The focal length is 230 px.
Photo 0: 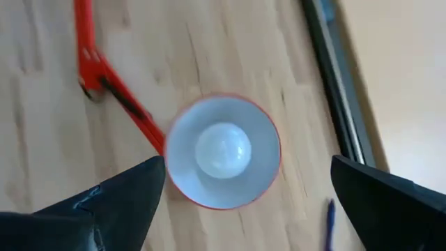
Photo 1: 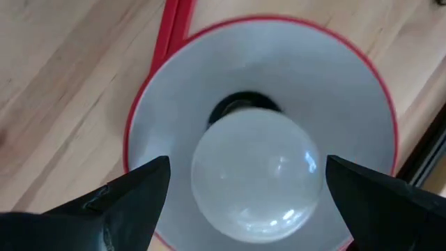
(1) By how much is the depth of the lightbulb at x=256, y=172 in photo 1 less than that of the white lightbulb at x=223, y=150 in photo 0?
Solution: 12.5 cm
